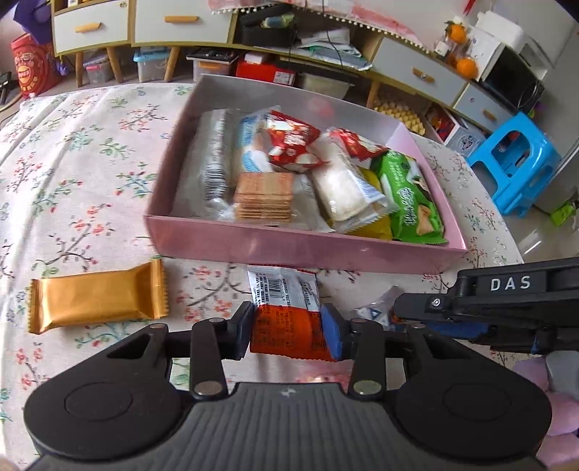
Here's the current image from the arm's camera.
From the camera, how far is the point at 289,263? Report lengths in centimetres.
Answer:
19.0 cm
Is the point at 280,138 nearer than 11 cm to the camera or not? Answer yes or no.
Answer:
no
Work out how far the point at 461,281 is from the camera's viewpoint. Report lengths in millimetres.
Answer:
115 mm
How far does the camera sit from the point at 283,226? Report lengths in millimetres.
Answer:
169 mm
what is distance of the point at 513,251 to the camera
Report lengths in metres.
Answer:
0.297 m
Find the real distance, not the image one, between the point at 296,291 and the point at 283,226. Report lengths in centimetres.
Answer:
4.2 cm
